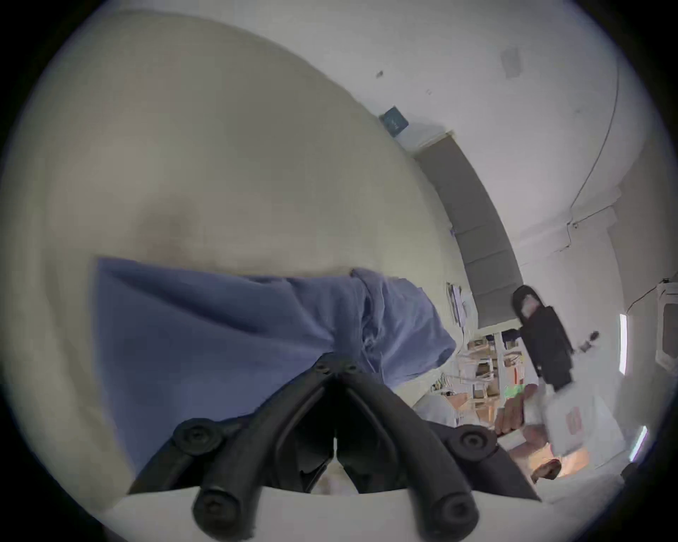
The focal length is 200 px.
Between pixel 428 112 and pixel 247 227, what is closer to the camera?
pixel 247 227

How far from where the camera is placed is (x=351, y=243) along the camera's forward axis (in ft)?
0.90

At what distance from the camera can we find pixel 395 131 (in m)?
1.01

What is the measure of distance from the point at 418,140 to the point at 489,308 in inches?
44.25

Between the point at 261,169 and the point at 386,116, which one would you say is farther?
the point at 386,116

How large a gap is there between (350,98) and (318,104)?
1.517 feet

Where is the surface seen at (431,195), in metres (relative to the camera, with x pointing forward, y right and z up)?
(0.900, 0.466, 0.388)

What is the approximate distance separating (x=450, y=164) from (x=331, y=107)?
88.9cm

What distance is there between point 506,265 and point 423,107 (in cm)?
98.2

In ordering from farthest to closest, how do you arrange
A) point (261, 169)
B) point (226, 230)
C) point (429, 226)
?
1. point (429, 226)
2. point (261, 169)
3. point (226, 230)

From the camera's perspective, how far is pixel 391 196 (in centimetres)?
47.2

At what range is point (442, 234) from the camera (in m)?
0.77

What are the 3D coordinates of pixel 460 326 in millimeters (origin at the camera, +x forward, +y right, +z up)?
(644, 450, -203)

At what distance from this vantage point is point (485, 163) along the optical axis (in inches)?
51.47

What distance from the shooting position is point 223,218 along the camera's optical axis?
147 mm

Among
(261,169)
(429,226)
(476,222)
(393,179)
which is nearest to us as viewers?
(261,169)

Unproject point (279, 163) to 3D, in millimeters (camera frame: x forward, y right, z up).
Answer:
(216, -73, 133)

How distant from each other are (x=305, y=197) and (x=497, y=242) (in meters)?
0.99

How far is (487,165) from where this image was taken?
132.0 centimetres

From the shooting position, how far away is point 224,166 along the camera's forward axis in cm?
15.8

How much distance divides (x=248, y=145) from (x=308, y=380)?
0.784ft

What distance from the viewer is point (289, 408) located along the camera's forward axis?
2.38 inches
